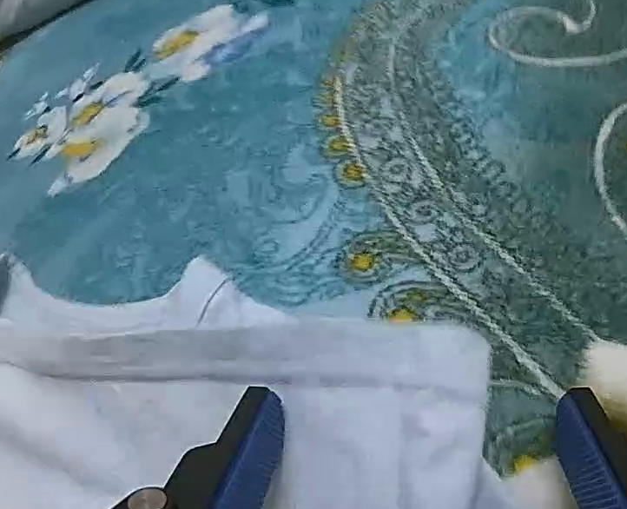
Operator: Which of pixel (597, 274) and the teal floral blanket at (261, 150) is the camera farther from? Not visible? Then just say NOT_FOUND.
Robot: The teal floral blanket at (261, 150).
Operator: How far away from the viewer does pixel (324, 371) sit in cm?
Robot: About 13.8 cm.
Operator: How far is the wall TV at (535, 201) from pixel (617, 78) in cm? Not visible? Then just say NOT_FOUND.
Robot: NOT_FOUND
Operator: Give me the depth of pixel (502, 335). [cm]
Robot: About 13.1 cm.
